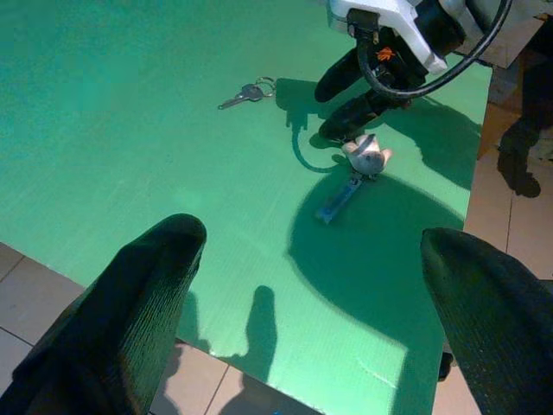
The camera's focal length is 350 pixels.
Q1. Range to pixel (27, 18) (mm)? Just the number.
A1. 383

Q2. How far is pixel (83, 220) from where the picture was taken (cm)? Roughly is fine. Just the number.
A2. 27

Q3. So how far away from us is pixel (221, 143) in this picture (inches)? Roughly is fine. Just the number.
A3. 13

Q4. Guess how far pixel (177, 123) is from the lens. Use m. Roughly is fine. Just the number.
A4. 0.33

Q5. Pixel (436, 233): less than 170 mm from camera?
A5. Yes

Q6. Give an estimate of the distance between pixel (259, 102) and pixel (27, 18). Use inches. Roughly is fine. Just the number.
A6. 11

